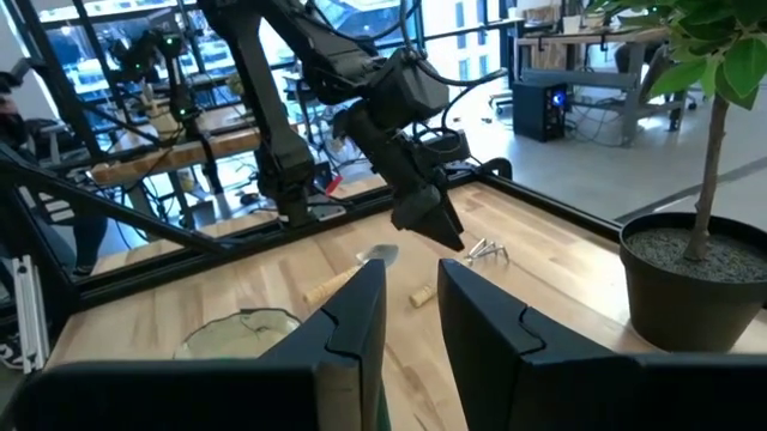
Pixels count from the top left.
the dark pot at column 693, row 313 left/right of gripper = right
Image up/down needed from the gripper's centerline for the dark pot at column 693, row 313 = down
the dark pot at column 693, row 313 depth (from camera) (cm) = 32.2
